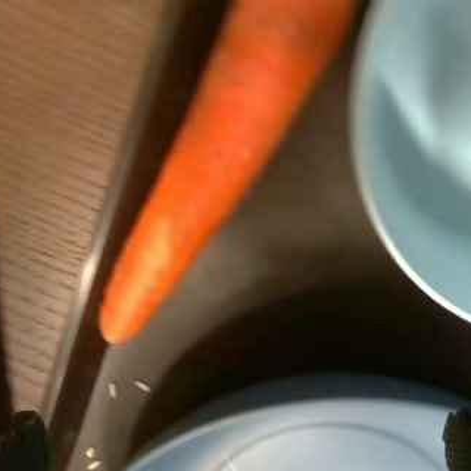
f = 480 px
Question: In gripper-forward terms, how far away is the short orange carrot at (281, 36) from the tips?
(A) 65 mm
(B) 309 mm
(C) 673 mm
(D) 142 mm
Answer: A

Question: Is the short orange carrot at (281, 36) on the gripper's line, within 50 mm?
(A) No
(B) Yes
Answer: A

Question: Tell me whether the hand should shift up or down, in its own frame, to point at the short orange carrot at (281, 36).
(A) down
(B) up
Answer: B

